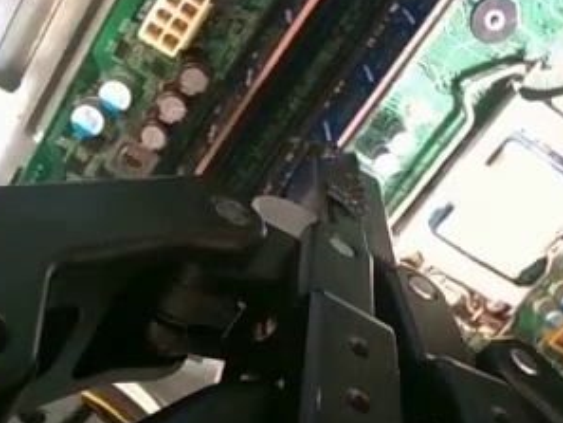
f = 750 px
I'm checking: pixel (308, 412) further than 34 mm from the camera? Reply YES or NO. YES
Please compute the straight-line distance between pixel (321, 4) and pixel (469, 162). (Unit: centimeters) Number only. 5.9
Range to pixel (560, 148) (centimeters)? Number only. 19.9
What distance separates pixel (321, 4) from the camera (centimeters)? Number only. 17.7
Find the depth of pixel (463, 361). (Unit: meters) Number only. 0.110
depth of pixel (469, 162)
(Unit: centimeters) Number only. 20.1
